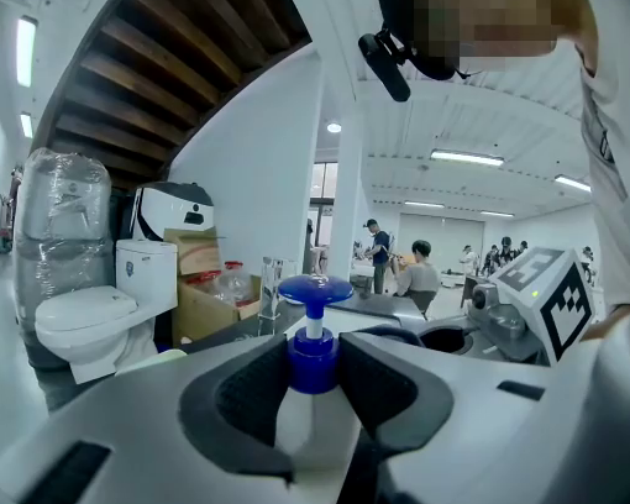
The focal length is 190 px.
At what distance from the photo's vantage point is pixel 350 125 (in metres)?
1.921

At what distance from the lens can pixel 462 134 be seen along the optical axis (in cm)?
197.5

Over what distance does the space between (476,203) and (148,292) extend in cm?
556.0

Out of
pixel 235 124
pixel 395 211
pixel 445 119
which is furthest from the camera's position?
pixel 395 211

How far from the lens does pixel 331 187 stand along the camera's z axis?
4.560 m

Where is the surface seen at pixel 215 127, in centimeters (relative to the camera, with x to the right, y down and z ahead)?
(-96.3, -119.5, 145.3)

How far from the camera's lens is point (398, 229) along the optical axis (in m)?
4.387

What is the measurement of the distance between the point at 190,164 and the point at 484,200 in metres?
5.650

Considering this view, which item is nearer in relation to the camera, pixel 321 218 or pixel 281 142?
pixel 281 142

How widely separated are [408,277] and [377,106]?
2156 millimetres

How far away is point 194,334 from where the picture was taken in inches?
33.06

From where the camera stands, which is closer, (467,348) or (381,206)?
(467,348)

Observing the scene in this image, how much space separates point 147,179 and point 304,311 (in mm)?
2317

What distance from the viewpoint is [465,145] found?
2191 mm

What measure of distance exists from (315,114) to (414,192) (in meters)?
3.726

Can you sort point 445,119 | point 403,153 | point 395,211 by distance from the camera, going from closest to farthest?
1. point 445,119
2. point 403,153
3. point 395,211

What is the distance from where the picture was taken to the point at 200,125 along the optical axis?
4.476 ft

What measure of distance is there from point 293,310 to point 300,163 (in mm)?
1023

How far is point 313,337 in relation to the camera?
0.317ft

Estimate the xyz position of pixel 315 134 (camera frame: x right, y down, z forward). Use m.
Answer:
(0.006, -0.877, 1.233)

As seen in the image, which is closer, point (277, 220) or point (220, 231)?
point (277, 220)

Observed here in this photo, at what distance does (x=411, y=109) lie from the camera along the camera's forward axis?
183.1 centimetres

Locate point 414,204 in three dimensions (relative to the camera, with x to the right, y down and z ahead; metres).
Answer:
(2.455, -1.158, 4.185)
